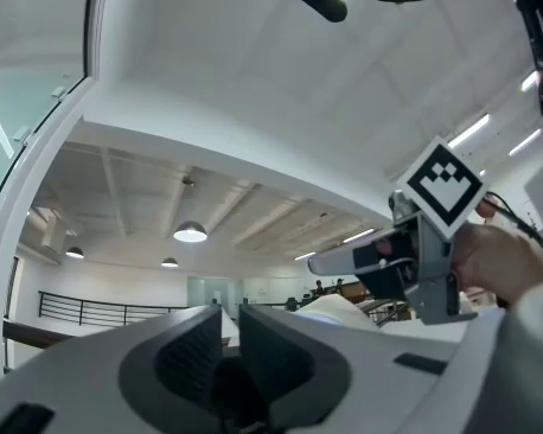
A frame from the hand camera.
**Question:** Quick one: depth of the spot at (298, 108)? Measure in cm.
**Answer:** About 245cm.

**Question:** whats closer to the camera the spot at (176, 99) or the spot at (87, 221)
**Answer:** The spot at (176, 99).

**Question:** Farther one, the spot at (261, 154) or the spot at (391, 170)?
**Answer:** The spot at (391, 170).

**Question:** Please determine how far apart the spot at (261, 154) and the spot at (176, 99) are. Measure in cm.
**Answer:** About 86cm.

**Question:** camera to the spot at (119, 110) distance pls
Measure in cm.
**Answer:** About 80cm.

